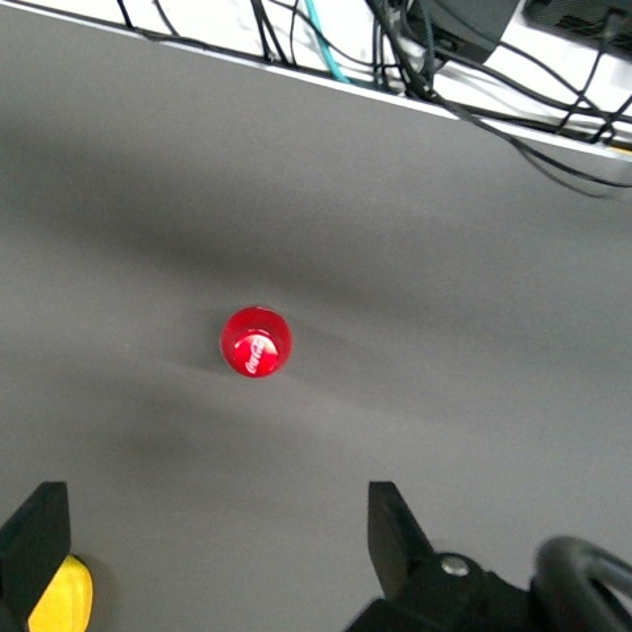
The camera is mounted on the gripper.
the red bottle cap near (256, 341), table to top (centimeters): 18.4
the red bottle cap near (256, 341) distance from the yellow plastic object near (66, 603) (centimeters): 32.9
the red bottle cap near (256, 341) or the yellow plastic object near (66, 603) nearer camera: red bottle cap
